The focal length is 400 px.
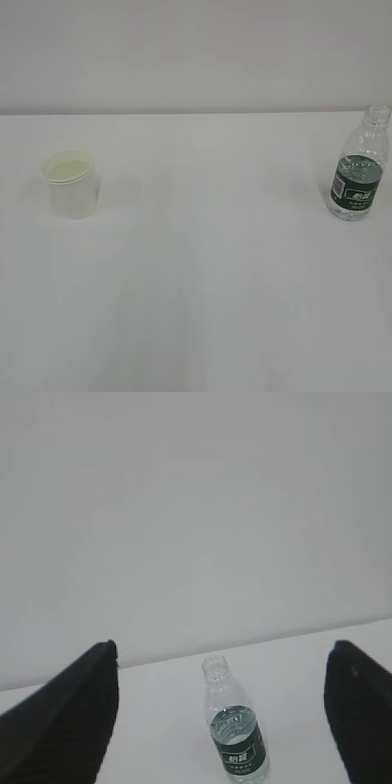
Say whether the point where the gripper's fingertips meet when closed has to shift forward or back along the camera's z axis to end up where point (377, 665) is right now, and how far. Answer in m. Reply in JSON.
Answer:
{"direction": "back", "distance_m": 0.023}

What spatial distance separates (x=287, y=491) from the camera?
61.1 cm

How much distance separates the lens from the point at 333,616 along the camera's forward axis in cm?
73.1

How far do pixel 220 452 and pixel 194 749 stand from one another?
0.43 metres

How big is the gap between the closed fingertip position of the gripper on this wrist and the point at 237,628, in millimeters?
640

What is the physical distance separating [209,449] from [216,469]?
0.105ft

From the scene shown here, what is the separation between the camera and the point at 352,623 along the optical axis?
0.74m

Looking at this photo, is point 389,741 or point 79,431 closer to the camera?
point 389,741

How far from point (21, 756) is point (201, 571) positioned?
628 mm

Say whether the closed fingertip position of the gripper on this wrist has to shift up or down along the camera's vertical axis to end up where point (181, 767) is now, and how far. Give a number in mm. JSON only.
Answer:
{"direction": "down", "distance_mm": 222}

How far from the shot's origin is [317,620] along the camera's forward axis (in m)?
0.74

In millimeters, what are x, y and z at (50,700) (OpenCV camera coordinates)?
(-31, 24, 88)

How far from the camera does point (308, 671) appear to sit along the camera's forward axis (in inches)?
25.69

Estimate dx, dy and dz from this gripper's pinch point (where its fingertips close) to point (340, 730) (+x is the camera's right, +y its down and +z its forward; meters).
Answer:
(0.032, 0.017, -0.014)

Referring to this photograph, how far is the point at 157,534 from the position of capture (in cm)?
66.0

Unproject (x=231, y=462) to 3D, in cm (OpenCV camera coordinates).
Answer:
(5.3, -18.7, 59.1)

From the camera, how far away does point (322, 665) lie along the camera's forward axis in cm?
65.5

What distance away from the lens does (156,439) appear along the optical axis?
57.8cm

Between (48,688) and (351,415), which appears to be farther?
(351,415)

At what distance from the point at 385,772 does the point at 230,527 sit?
1.913 feet

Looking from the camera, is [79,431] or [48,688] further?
[79,431]

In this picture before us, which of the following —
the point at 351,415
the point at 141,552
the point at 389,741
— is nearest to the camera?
the point at 389,741

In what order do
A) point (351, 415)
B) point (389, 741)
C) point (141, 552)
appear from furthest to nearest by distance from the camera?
point (141, 552) → point (351, 415) → point (389, 741)

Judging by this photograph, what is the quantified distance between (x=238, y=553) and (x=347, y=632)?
0.811ft

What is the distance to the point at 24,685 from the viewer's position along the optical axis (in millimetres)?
847

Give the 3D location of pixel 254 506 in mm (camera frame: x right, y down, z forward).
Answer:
(93, -130, 627)

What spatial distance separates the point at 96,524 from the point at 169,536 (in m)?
0.12
